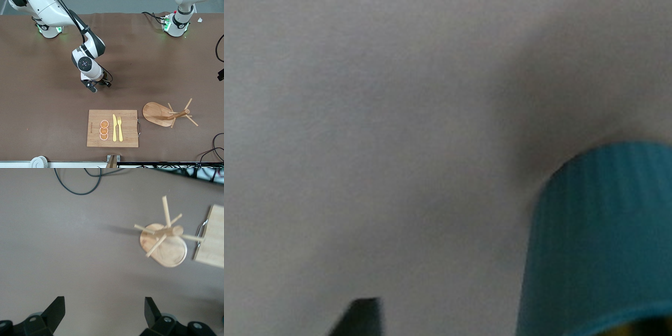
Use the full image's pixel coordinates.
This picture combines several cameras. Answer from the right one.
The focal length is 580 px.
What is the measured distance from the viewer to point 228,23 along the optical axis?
0.689 ft

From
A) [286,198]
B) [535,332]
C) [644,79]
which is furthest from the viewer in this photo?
[286,198]

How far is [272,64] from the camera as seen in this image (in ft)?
0.700

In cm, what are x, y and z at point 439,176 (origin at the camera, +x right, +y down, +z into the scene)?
(-0.3, 0.3, 22.0)

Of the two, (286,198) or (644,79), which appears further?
(286,198)

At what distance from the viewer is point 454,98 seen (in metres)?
0.205

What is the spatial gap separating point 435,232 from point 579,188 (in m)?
0.069

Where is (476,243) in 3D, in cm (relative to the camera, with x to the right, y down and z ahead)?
(1.2, 2.9, 22.9)

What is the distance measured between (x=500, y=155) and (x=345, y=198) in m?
0.063

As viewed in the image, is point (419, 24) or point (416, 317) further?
point (416, 317)

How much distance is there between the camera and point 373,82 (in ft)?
0.686

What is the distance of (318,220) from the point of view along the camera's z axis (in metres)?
0.237

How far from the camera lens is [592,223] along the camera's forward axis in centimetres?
15.9

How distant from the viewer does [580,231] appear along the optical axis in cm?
16.0

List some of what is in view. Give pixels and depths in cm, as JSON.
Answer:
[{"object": "dark teal ribbed cup", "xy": [642, 241], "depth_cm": 14.2}]

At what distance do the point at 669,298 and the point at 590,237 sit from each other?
1.42 inches

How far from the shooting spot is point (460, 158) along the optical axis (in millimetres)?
215

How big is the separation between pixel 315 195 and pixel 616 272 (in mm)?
134
